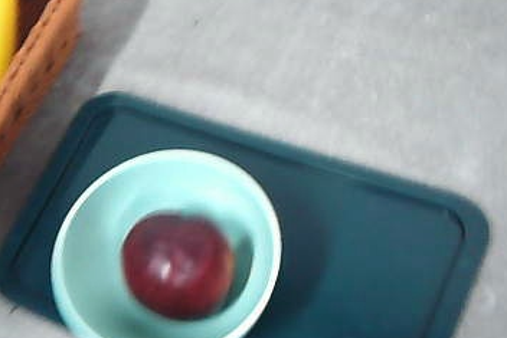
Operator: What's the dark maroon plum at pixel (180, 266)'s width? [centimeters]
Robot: Something like 5.8 cm.
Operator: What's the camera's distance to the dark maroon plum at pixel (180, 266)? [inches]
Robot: Looks like 13.0 in.
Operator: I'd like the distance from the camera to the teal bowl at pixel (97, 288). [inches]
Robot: That's 14.5 in.
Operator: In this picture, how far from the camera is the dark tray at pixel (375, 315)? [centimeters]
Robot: The camera is 35.8 cm from the dark tray at pixel (375, 315).
